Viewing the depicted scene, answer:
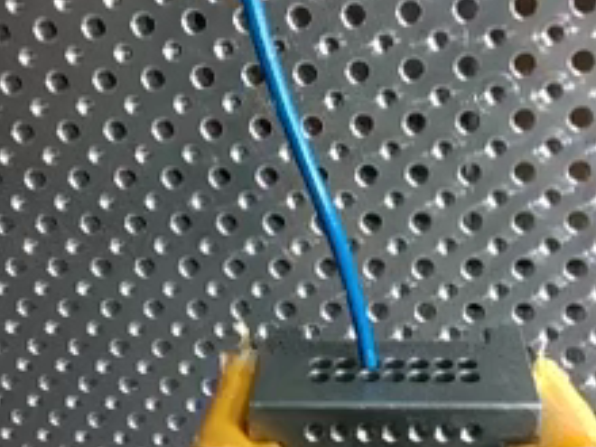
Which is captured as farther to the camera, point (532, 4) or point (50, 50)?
point (50, 50)

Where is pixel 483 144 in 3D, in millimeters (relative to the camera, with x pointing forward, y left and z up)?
(300, -69, 29)

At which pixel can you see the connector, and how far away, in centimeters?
(396,391), 11.3 centimeters

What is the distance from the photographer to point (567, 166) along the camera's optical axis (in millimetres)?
295

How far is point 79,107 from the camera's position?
1.109 feet

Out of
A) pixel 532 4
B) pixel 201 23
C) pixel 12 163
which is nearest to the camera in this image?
pixel 532 4

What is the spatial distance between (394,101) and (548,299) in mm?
100

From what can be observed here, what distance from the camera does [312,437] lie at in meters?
0.115

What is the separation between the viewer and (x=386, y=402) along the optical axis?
0.111 metres

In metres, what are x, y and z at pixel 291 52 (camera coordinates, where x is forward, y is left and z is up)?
(0.307, 0.002, 0.063)

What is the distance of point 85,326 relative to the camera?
0.377 metres

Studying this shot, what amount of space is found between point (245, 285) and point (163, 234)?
4.0cm

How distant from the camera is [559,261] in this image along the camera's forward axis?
0.309 metres

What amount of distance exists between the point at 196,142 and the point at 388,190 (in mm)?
78

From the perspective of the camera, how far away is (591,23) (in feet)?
0.904

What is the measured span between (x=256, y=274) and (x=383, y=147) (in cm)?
7.9

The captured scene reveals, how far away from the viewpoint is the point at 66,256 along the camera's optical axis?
36.5 cm

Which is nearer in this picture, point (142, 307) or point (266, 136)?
point (266, 136)
